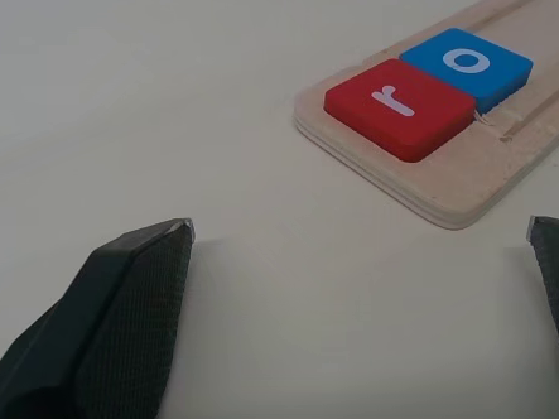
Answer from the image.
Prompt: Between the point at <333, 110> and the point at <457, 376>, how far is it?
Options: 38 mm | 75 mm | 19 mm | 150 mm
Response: 75 mm

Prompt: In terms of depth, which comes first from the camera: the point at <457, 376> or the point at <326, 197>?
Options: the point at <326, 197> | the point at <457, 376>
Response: the point at <457, 376>

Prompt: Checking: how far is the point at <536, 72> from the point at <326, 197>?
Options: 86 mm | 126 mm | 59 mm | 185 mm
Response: 86 mm

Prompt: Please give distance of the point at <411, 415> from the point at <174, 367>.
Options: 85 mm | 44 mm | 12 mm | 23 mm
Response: 44 mm

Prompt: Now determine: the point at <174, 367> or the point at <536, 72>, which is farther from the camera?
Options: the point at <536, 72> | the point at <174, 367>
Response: the point at <536, 72>

